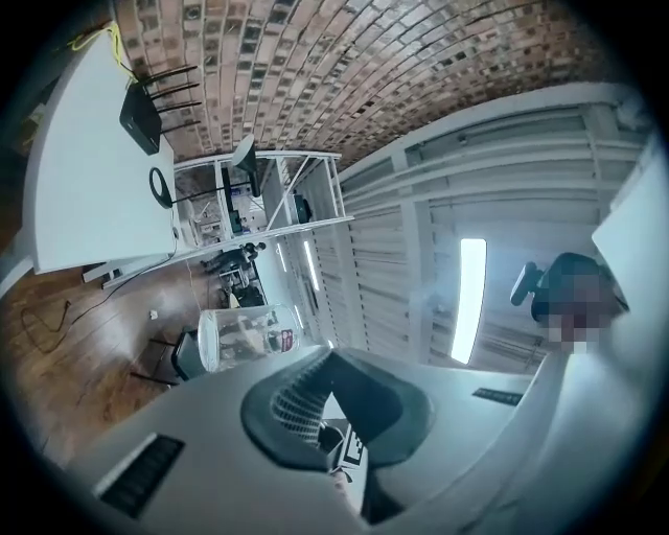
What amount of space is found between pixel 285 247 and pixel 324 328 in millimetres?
3187

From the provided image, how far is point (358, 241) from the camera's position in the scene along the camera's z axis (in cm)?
316.5

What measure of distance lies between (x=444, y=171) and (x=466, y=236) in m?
0.80

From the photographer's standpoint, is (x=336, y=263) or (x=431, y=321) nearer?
(x=431, y=321)

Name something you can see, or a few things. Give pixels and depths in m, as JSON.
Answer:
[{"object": "cup", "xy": [248, 338], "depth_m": 0.156}]

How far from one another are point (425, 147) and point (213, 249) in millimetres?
2403

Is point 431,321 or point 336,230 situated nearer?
point 431,321

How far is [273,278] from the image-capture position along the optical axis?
558.5 cm

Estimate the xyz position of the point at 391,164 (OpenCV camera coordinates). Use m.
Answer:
(0.847, -1.417, 1.946)

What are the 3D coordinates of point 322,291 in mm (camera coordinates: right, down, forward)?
(-286, 830, 4862)

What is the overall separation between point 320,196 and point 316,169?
11.39 inches

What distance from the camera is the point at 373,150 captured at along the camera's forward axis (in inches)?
55.37

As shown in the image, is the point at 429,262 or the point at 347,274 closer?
the point at 429,262

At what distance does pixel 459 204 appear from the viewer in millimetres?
1421

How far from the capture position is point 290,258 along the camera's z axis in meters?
5.55

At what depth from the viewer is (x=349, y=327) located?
4.14m

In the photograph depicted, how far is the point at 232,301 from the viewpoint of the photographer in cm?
188.0

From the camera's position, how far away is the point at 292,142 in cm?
102.3
